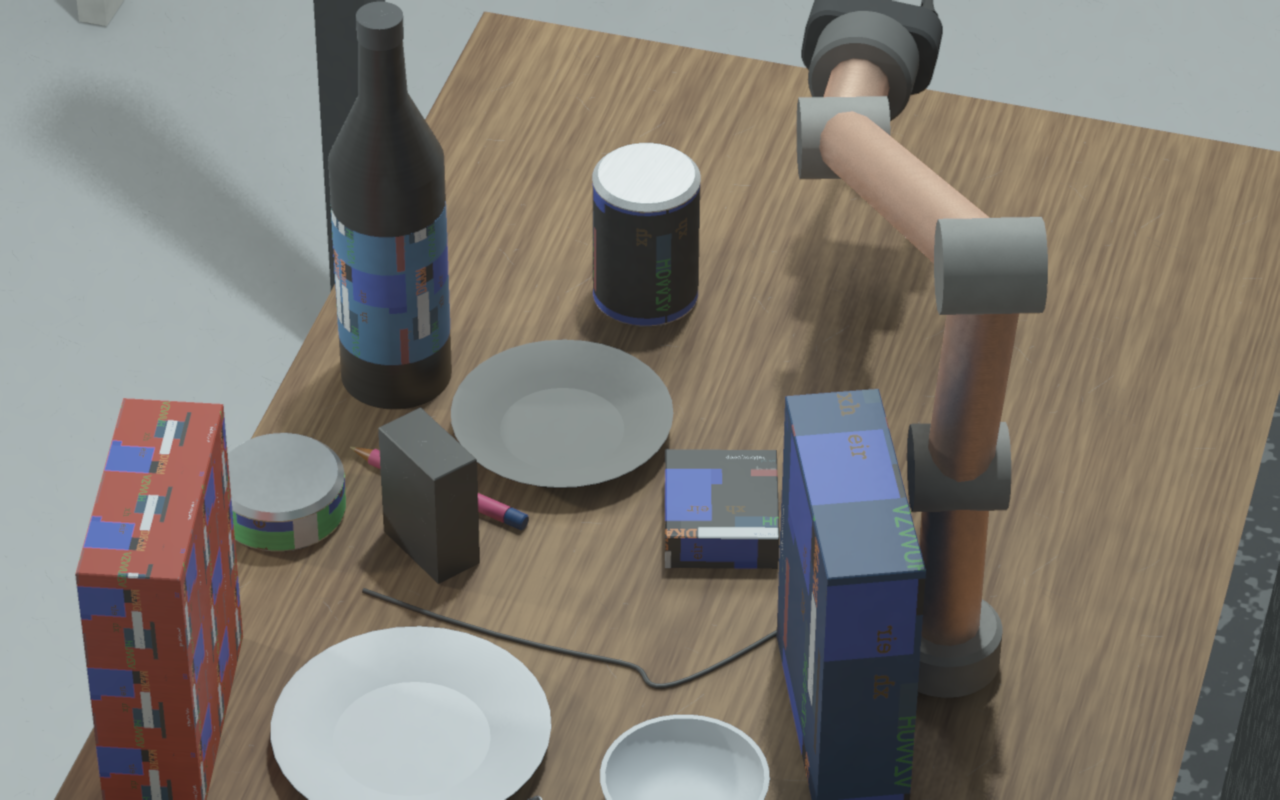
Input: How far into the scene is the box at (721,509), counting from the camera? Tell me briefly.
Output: About 2.64 m from the camera.
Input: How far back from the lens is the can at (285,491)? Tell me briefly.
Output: Around 2.64 m.
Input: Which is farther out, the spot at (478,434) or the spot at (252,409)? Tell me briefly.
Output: I'd go with the spot at (252,409).
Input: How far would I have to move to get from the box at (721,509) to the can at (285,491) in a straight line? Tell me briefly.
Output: approx 0.28 m
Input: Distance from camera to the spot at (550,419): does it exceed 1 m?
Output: yes
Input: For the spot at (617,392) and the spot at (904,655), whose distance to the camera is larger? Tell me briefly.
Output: That would be the spot at (617,392).
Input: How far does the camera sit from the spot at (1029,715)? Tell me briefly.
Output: 2.54 m or so.
